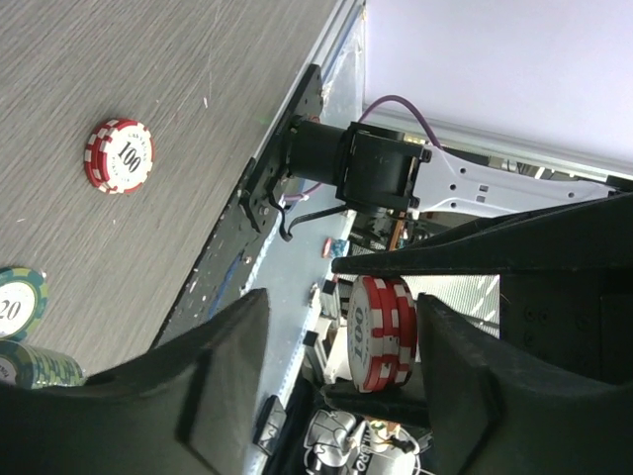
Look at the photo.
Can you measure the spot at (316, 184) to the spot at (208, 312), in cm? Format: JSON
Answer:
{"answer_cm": 25.5}
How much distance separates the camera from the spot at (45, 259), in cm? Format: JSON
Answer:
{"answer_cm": 22.0}
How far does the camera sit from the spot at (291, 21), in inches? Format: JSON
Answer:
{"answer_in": 16.3}
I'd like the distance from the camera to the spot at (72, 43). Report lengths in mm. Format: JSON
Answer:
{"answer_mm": 201}
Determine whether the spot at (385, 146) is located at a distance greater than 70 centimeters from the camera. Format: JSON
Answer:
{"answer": false}
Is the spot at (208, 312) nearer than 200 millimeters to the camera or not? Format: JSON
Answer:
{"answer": false}
